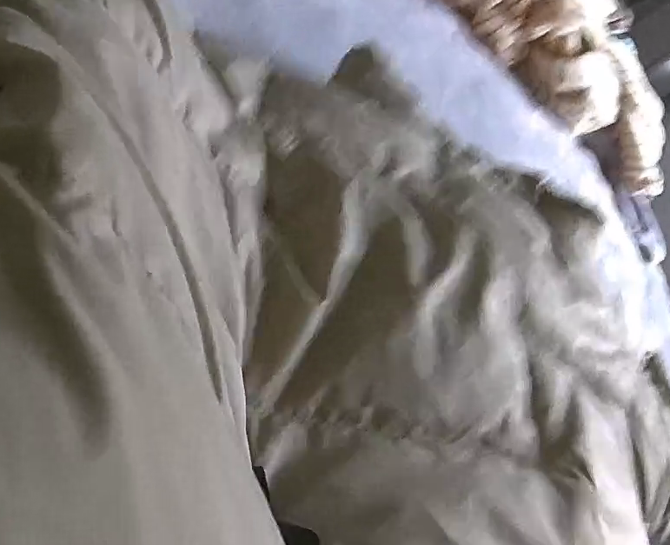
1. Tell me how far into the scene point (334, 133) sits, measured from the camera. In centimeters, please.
21.5 centimetres.
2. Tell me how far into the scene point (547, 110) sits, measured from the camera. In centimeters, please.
76.2 centimetres.
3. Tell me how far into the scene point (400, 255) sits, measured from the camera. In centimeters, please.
19.1 centimetres.
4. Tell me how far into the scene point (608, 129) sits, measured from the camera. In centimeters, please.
81.0 centimetres.
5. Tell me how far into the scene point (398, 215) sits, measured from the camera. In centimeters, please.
20.4 centimetres.
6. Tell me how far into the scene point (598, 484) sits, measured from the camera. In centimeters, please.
19.4 centimetres.
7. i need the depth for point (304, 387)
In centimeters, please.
15.6 centimetres.
